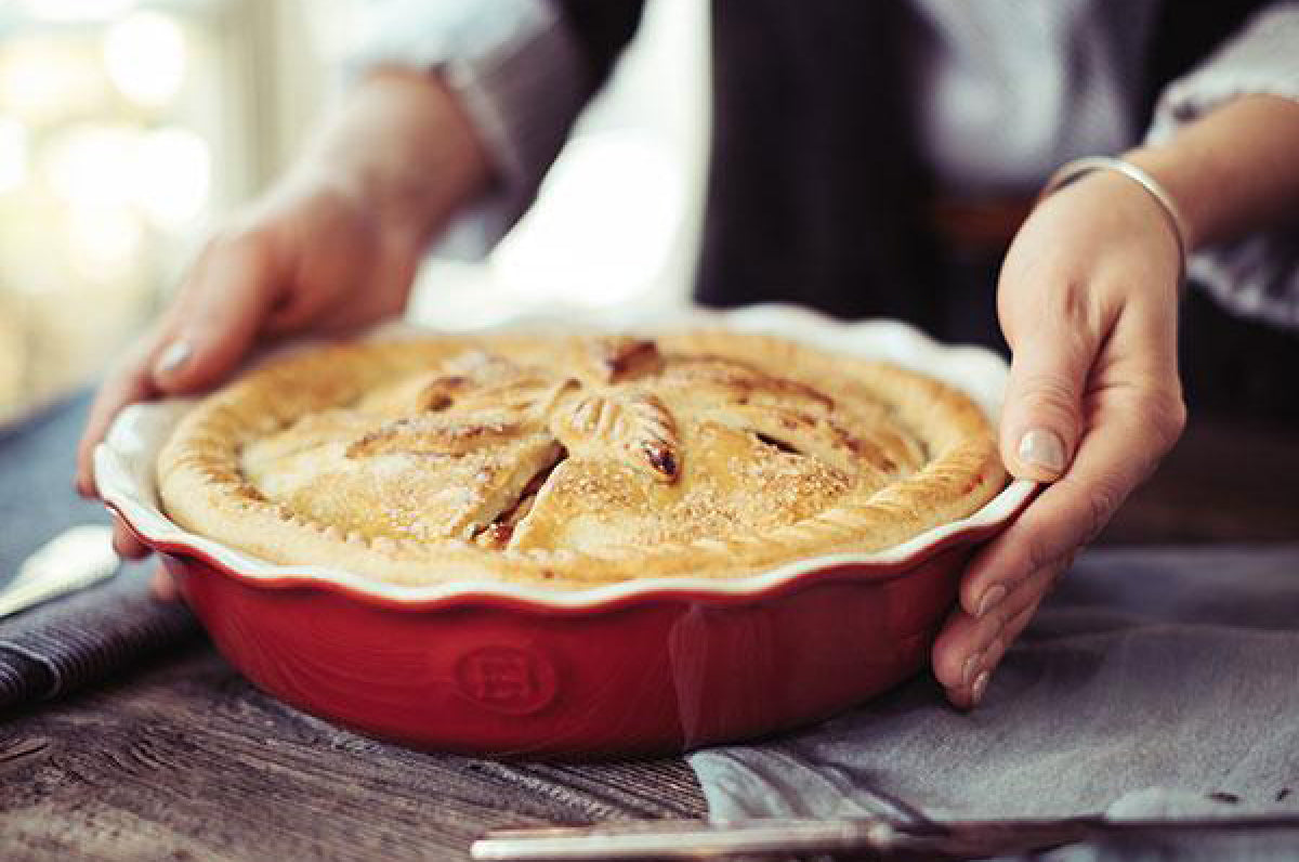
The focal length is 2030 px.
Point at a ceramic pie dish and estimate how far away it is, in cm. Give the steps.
Position in the image: (577, 529)
Edge pixels: (148, 541), (1032, 490)
Span in pixels = √((1032 - 148)² + (541 - 490)²) = 885 px
Actual span ≈ 25.9 cm
Depth = focal length · actual span / span in pixels = 2030 · 25.9 / 885 = 59.4 cm
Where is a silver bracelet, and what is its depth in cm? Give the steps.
Position in the image: (1136, 177)
Edge pixels: (1066, 161), (1184, 231)
Span in pixels = √((1184 - 1066)² + (231 - 161)²) = 137 px
Actual span ≈ 4.7 cm
Depth = focal length · actual span / span in pixels = 2030 · 4.7 / 137 = 69.6 cm
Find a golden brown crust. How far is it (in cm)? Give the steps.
Position in the image: (574, 454)
Edge pixels: (158, 460), (989, 447)
Span in pixels = √((989 - 158)² + (460 - 447)²) = 831 px
Actual span ≈ 25.9 cm
Depth = focal length · actual span / span in pixels = 2030 · 25.9 / 831 = 63.3 cm
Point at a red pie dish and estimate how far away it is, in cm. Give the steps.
Position in the image: (576, 626)
Edge pixels: (206, 626), (953, 587)
Span in pixels = √((953 - 206)² + (626 - 587)²) = 748 px
Actual span ≈ 20.7 cm
Depth = focal length · actual span / span in pixels = 2030 · 20.7 / 748 = 56.2 cm
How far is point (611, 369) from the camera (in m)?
0.69
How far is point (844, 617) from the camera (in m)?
0.56
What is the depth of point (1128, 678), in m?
0.61
